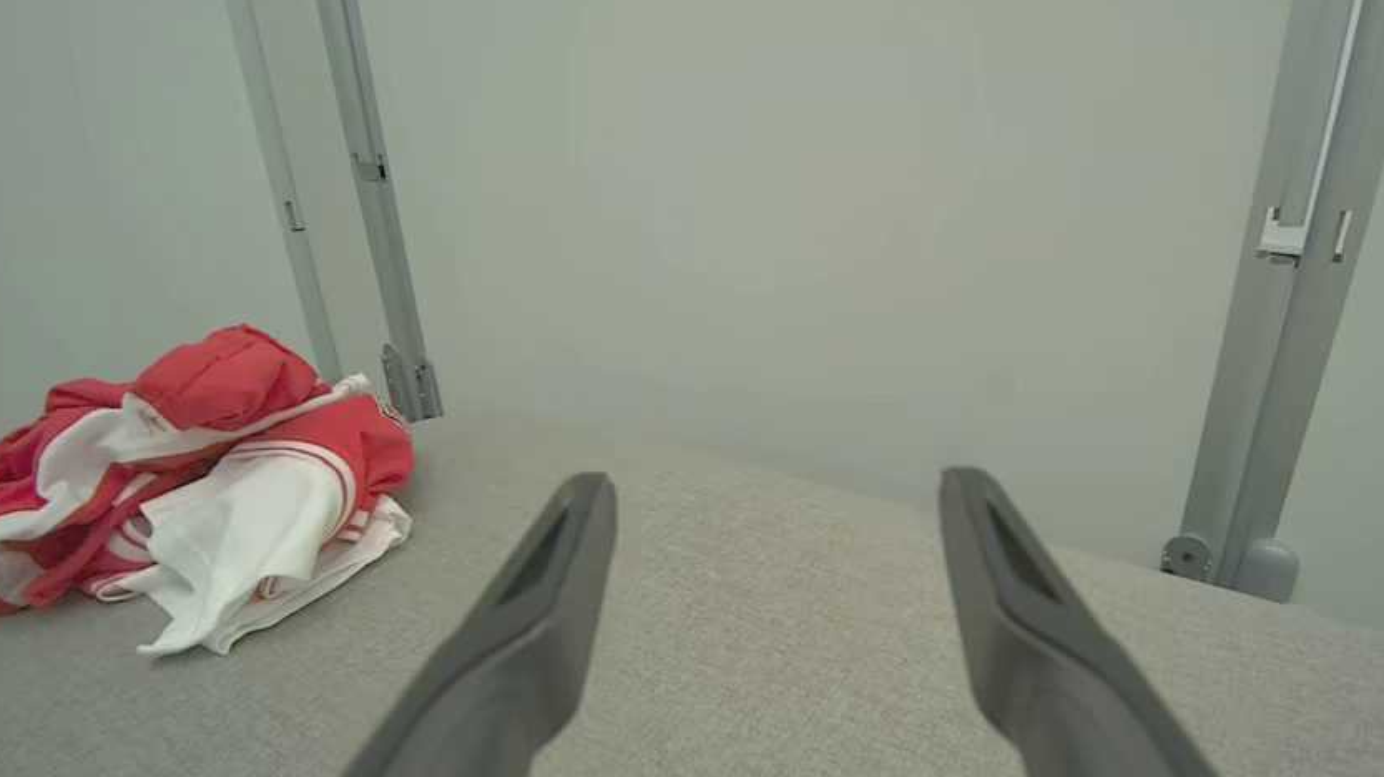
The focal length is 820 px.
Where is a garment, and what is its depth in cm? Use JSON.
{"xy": [181, 483], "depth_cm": 44.2}
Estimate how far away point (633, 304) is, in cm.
90.7
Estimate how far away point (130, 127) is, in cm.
80.8
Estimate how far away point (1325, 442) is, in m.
0.60
